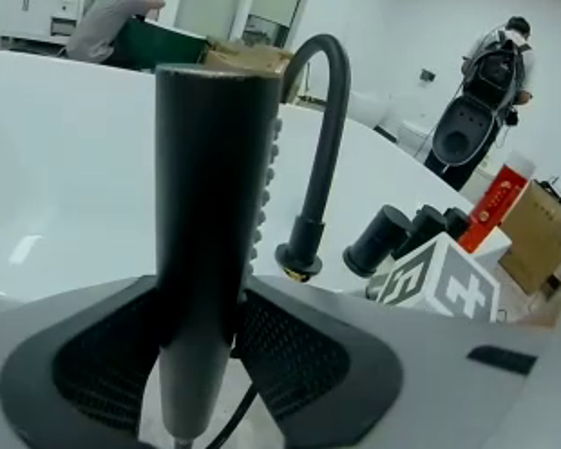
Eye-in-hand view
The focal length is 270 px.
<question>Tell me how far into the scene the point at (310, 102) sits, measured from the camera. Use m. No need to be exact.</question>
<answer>Approximately 4.02 m</answer>
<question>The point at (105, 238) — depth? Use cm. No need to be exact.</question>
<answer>Approximately 73 cm</answer>
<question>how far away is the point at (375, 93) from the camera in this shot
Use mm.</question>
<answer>Approximately 3782 mm</answer>
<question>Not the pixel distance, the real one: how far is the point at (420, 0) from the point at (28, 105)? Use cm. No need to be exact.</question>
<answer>Approximately 467 cm</answer>
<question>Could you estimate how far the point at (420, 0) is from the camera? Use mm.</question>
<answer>Approximately 3057 mm</answer>
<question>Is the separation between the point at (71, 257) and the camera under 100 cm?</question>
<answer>Yes</answer>
